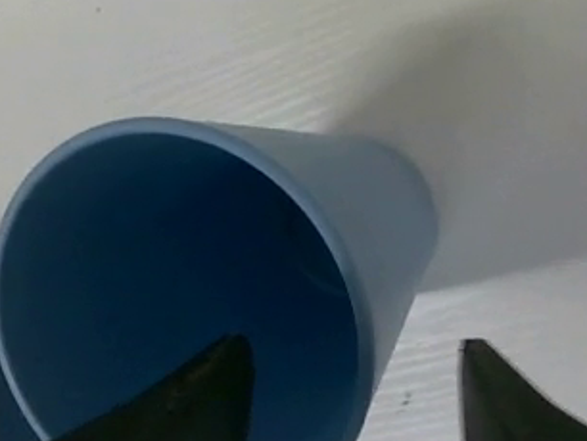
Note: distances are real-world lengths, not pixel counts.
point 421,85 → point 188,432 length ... 6.9 inches
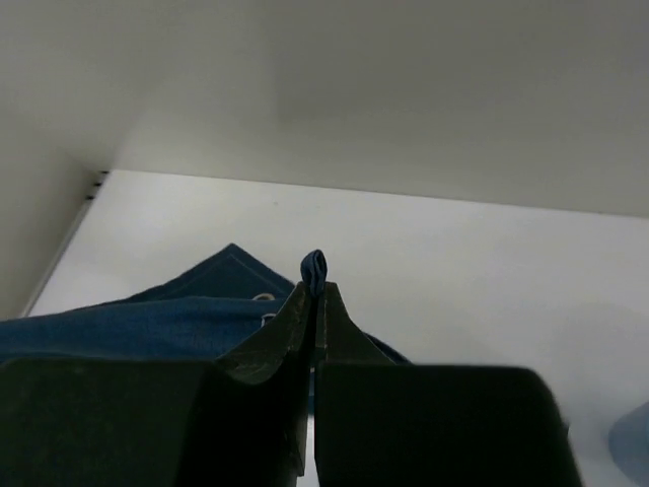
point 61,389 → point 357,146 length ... 17.5 inches
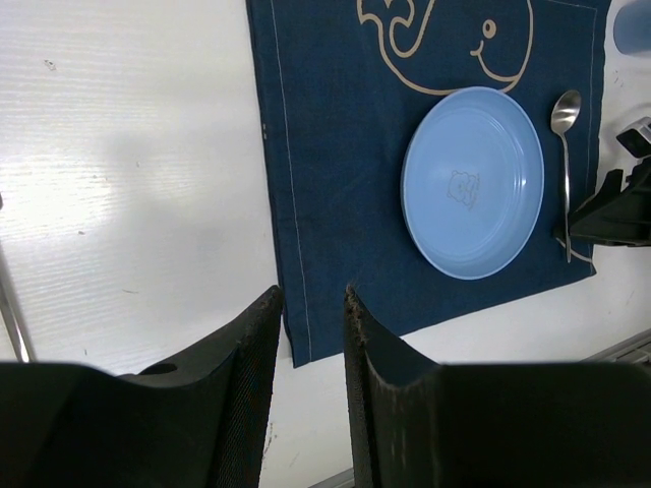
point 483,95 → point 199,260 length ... 12.8 inches
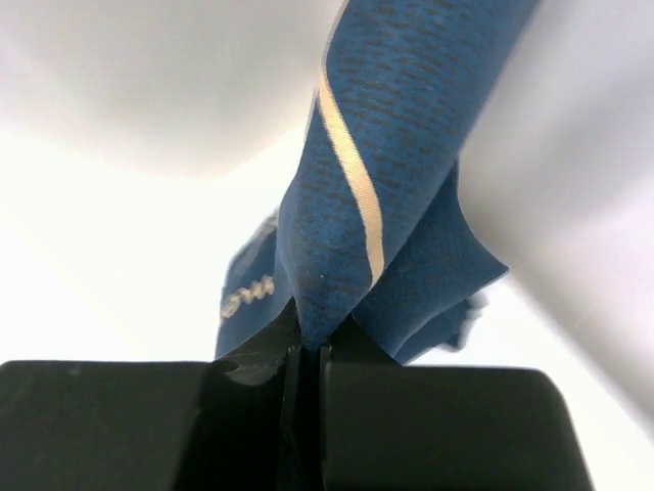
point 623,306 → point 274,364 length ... 12.1 inches
